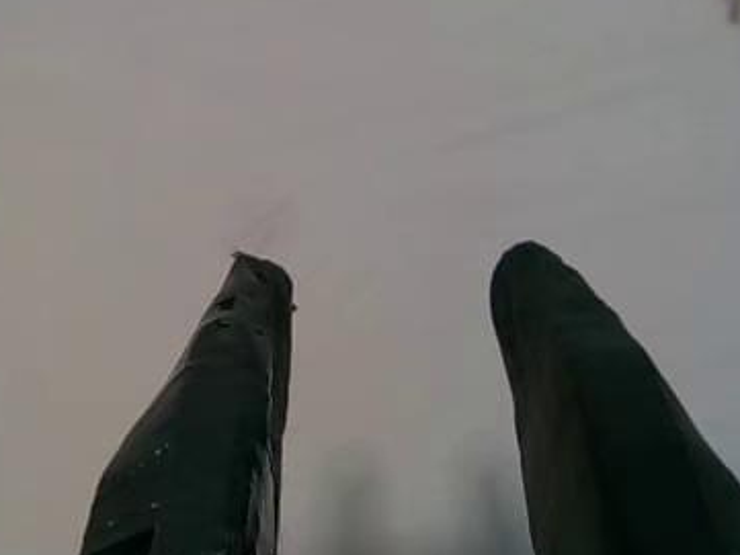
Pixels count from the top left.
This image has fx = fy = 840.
<question>what's the gap in depth from the surface at (622,463) to the surface at (390,490)
Report lengths in inches. Just the number.</question>
<answer>6.1</answer>
<question>Give the depth of the surface at (126,521) relative to the camera. Report lengths in inches. Just the number.</question>
<answer>2.6</answer>
<question>What's the range from the camera to the surface at (730,533)? Report lengths in inches. Just the number.</question>
<answer>2.7</answer>
<question>quick check: the surface at (591,427) or the surface at (497,41) closer to cam?</question>
<answer>surface at (591,427)</answer>
<question>depth from camera for the surface at (525,154)
Report lengths in inches. Just the number.</question>
<answer>10.8</answer>
<question>How far off is the surface at (126,521) from the surface at (390,490)? Report lengths in inches. Just the number.</question>
<answer>6.5</answer>
